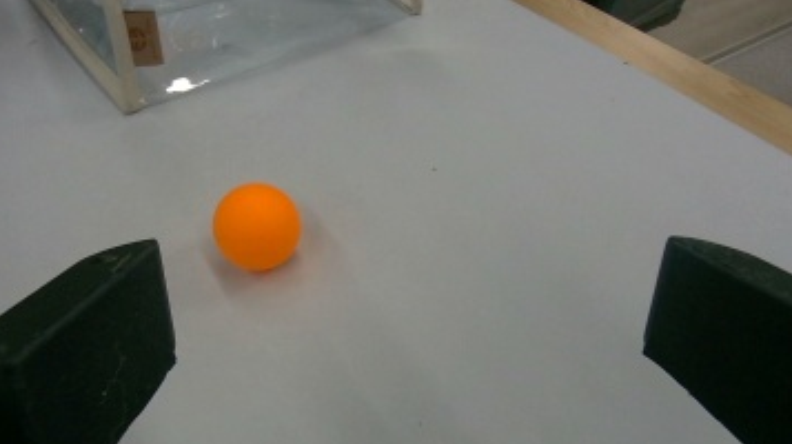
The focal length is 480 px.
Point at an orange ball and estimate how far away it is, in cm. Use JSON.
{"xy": [256, 223], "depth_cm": 20.9}
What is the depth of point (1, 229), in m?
0.241
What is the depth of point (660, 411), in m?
0.200
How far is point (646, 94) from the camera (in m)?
0.338
